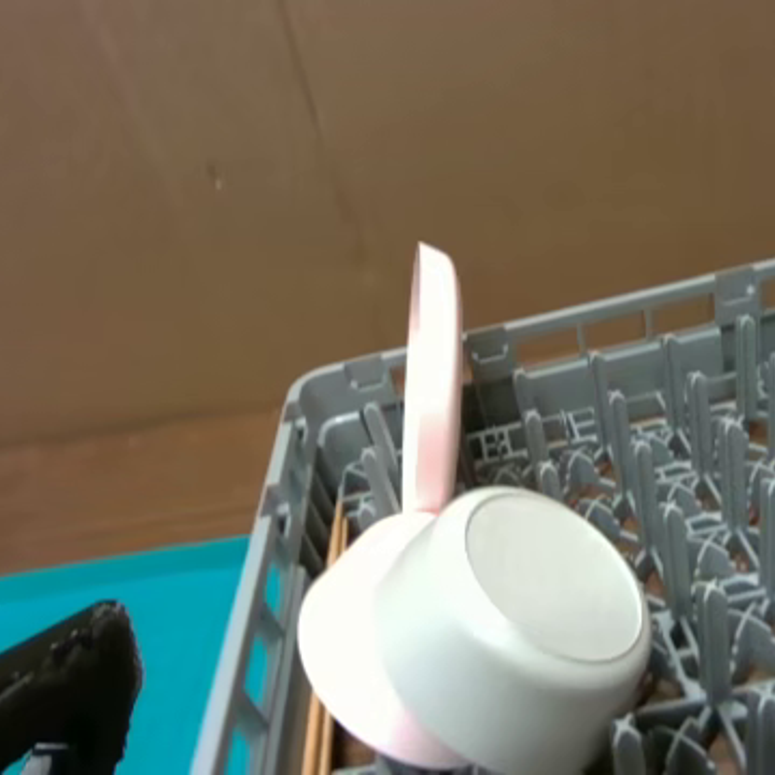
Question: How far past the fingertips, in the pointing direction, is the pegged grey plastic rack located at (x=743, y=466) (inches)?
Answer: That'd be 10.6 in.

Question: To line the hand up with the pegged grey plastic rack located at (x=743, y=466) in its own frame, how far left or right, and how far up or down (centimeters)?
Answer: Move the gripper 15.4 cm right and 13.5 cm down.

